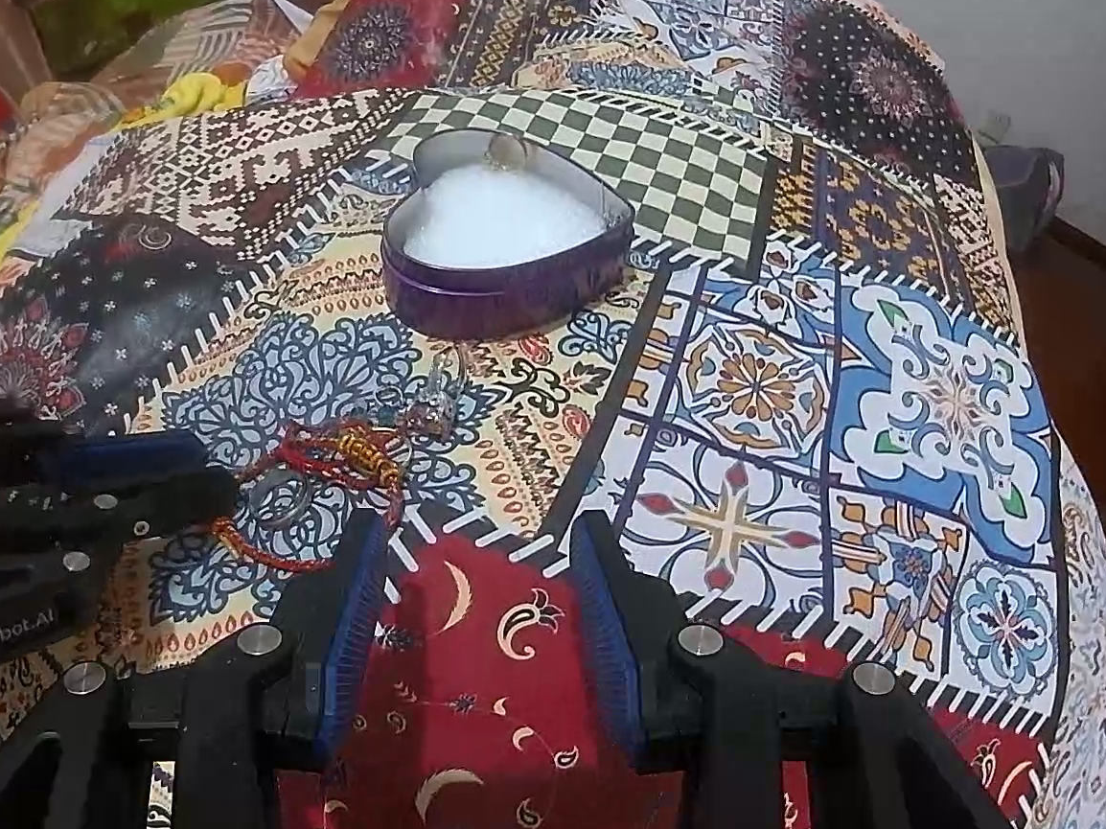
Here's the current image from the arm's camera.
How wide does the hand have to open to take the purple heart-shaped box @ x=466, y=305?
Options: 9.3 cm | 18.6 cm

9.3 cm

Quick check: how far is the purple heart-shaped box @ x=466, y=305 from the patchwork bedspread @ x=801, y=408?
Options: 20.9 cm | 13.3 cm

13.3 cm

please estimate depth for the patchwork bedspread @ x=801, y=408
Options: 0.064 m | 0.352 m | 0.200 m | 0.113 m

0.200 m

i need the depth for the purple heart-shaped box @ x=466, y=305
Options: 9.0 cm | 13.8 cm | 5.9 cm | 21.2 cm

21.2 cm

